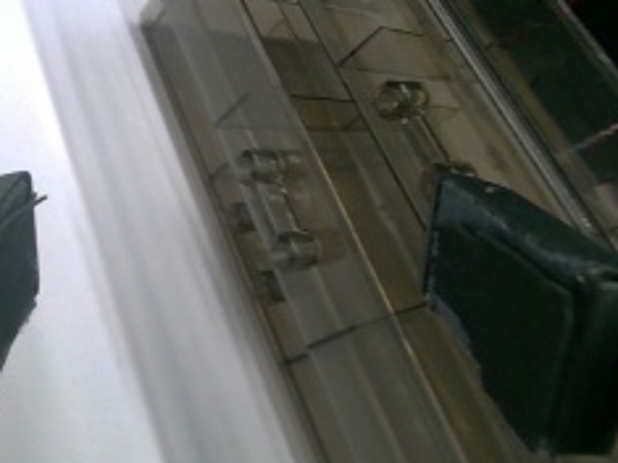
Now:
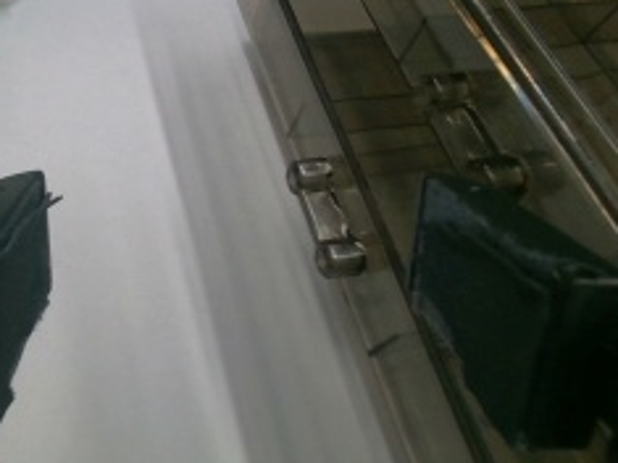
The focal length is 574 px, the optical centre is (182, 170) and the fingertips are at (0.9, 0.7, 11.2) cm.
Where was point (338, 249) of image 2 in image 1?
[299, 242]
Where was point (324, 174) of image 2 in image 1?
[275, 167]
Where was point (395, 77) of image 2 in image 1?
[309, 82]
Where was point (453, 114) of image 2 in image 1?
[409, 120]
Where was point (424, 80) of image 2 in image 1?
[386, 85]
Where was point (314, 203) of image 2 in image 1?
[266, 195]
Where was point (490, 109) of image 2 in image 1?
[441, 119]
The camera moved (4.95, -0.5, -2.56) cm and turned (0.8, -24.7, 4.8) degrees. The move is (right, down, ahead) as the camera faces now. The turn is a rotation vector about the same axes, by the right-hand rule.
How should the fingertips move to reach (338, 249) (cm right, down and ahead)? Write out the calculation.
Same point in image 1: (299, 242)
Lens distortion: small
Corrected for the turn = (299, 242) rotated by (-0.8, 24.7, -4.8) degrees = (611, 243)
Parallax in x = 611 - 338 = 273 px
Pixels from centre = 611 - 182 = 429 px
Depth = (focal length * move right - pixels from centre * move ahead) / parallax = (574 * 4.95 - 429 * (-2.56)) / 273 = (2841.3 - (-1098.24)) / 273 = 3939.54 / 273 = 14.4 cm
Right of the camera = (x - centre x) * depth / focal length = (338 - 182) * 14.4 / 574 = 3.9 cm
Down from the camera = (y - centre y) * depth / focal length = (249 - 170) * 14.4 / 574 = 2.0 cm
Offset = (right, down, depth) - fingertips = (3.9, 2.0, 14.4) - (0.9, 0.7, 11.2) = (3.0, 1.3, 3.2) cm
Is that point where the fingertips would close? no
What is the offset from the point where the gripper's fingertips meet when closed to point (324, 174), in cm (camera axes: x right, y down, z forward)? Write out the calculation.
Same point in image 1: (275, 167)
Lens distortion: small
Corrected for the turn = (275, 167) rotated by (-0.8, 24.7, -4.8) degrees = (567, 154)
Parallax in x = 567 - 324 = 243 px
Pixels from centre = 567 - 182 = 385 px
Depth = (focal length * move right - pixels from centre * move ahead) / parallax = (574 * 4.95 - 385 * (-2.56)) / 243 = (2841.3 - (-985.6)) / 243 = 3826.9 / 243 = 15.7 cm
Right of the camera = (x - centre x) * depth / focal length = (324 - 182) * 15.7 / 574 = 3.9 cm
Down from the camera = (y - centre y) * depth / focal length = (174 - 170) * 15.7 / 574 = 0.1 cm
Offset = (right, down, depth) - fingertips = (3.9, 0.1, 15.7) - (0.9, 0.7, 11.2) = (3.0, -0.6, 4.5) cm
Is that point where the fingertips would close? no
